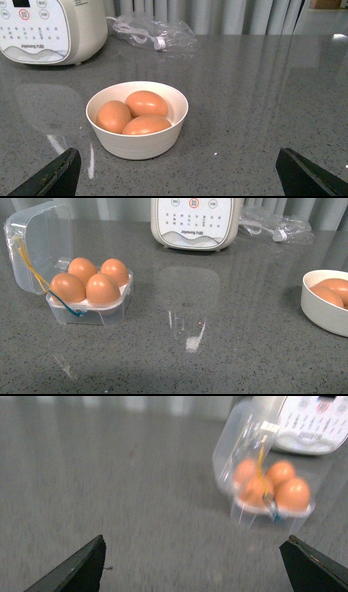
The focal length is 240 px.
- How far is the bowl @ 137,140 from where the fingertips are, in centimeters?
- Measured from the fingertips, the bowl @ 137,140 is 14.1 centimetres away.
